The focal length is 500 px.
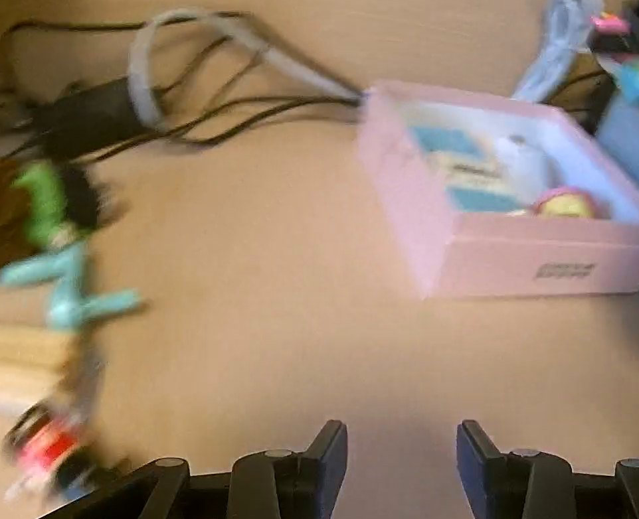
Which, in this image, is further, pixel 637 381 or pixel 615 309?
pixel 615 309

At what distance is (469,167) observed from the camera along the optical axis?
0.35m

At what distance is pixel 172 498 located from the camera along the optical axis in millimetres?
76

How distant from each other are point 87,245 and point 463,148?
0.28 metres

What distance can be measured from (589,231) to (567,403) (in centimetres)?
11.1

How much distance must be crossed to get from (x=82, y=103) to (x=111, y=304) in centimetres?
20.6

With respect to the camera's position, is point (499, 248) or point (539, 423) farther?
point (499, 248)

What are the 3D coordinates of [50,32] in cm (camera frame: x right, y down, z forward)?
(-24.4, -20.2, 35.7)

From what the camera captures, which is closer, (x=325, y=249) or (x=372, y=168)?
(x=325, y=249)

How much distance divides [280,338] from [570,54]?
38.4 centimetres

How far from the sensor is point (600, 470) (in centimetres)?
22.0

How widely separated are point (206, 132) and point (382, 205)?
0.17 meters

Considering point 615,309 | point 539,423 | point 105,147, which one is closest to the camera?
point 539,423

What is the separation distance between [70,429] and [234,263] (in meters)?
0.15

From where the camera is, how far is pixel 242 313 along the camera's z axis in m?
0.27

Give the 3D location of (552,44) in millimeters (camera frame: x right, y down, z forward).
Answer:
(218, -218, 416)

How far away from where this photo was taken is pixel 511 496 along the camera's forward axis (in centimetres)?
8.7

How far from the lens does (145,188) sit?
1.134ft

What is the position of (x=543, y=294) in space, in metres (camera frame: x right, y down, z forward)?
(0.154, 0.022, 0.318)

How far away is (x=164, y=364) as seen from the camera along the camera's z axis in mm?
239

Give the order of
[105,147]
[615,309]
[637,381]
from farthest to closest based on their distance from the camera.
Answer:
[105,147]
[615,309]
[637,381]

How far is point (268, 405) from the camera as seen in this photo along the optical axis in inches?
9.07

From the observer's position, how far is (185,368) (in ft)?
0.78
